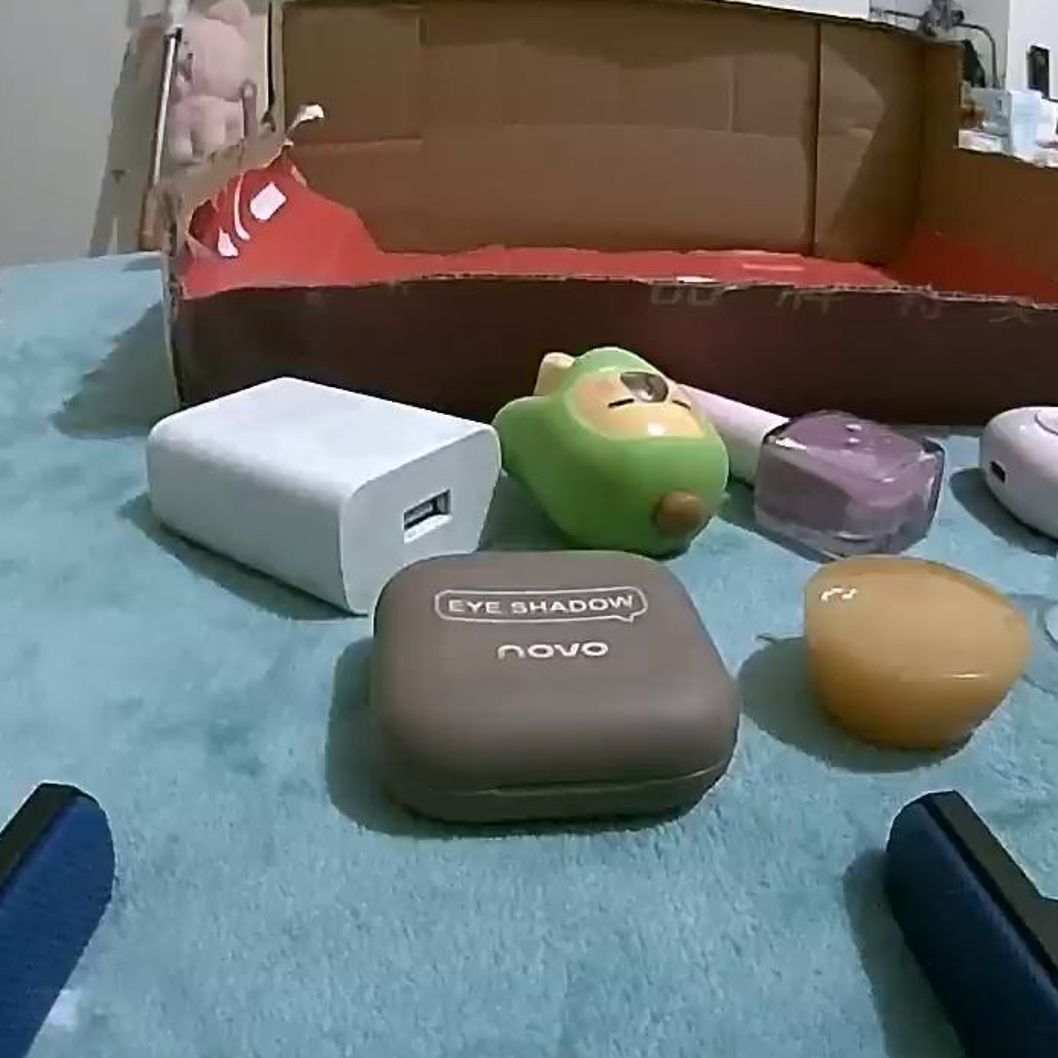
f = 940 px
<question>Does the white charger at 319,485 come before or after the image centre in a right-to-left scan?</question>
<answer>after</answer>
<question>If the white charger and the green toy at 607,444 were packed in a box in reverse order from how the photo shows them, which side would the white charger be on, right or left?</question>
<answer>right</answer>
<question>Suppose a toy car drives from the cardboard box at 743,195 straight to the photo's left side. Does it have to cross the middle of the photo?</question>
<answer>yes</answer>
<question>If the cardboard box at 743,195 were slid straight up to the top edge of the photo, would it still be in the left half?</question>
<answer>no</answer>
